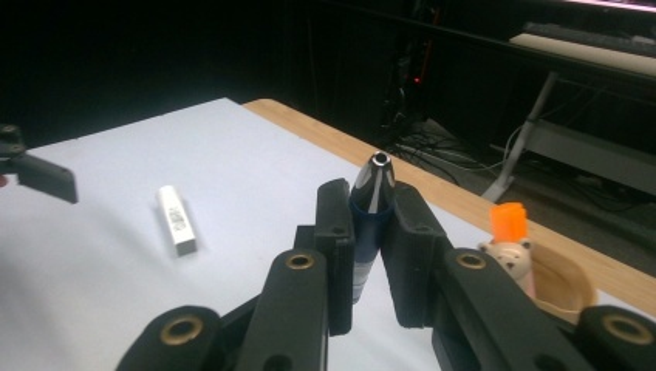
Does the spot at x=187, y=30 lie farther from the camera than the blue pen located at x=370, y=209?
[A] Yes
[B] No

A

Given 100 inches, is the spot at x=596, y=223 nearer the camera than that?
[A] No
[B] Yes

B

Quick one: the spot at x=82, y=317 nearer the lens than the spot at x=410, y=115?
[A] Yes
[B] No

A

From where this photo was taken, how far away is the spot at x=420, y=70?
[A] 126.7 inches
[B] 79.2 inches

B

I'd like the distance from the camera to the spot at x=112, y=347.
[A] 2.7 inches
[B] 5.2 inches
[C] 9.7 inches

C

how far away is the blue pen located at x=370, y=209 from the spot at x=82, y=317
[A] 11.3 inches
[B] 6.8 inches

A

